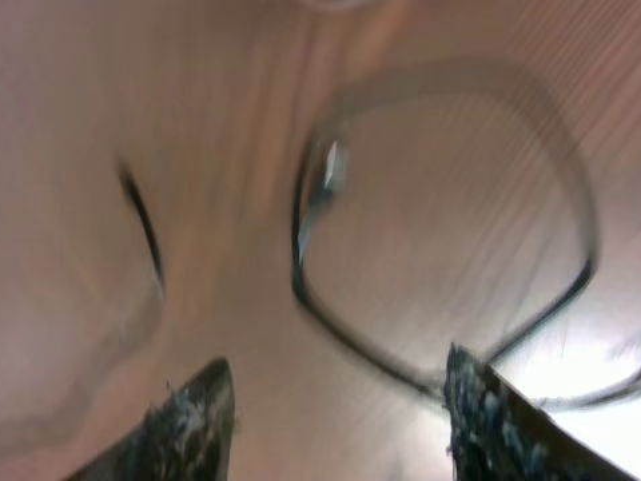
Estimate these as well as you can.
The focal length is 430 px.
- the depth at the spot at pixel column 293, row 191?
- That's 11.2 inches.
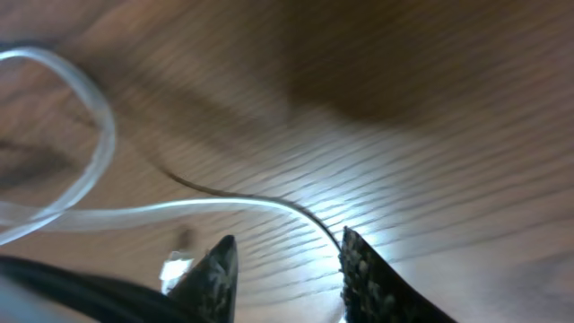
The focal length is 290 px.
- the depth at the spot at pixel column 472, row 287?
- That's 5.9 inches.
